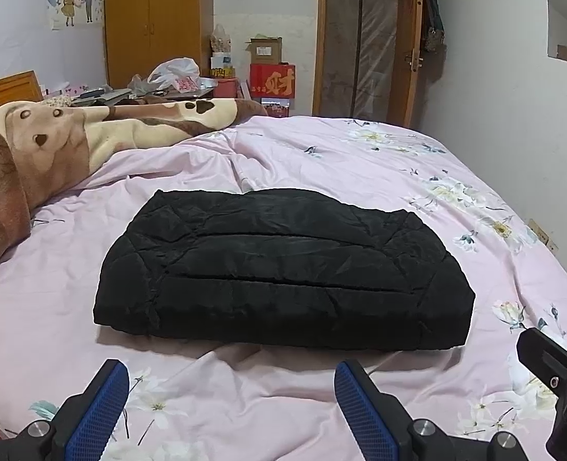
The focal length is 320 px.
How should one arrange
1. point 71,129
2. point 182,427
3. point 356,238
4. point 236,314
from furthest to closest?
1. point 71,129
2. point 356,238
3. point 236,314
4. point 182,427

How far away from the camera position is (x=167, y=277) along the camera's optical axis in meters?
0.364

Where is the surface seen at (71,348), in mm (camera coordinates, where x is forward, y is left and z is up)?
(330, 278, -151)

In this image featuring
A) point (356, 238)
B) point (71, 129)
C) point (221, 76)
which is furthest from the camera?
point (221, 76)

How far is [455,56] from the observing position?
196.3 cm

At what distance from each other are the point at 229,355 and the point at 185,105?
106.1 cm

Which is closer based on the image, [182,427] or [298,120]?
[182,427]

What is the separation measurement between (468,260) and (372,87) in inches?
117.75

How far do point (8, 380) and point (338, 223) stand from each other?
0.497 meters

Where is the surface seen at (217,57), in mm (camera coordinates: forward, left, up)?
(2441, 502, 1529)

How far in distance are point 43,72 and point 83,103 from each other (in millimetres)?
544

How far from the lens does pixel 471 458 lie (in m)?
0.059

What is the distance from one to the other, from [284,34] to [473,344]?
2913 millimetres

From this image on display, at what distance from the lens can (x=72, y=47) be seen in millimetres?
1603

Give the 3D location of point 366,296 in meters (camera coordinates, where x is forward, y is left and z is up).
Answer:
(0.351, -0.096, -0.072)

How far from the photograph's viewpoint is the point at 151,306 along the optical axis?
1.125 feet

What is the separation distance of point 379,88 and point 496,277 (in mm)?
3059

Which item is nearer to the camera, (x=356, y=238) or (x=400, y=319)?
(x=400, y=319)

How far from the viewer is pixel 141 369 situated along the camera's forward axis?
0.323 m

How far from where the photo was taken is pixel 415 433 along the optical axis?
0.068m

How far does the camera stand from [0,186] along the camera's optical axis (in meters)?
0.469

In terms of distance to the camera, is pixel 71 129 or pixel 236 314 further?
pixel 71 129

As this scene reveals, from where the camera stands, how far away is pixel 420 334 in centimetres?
35.0
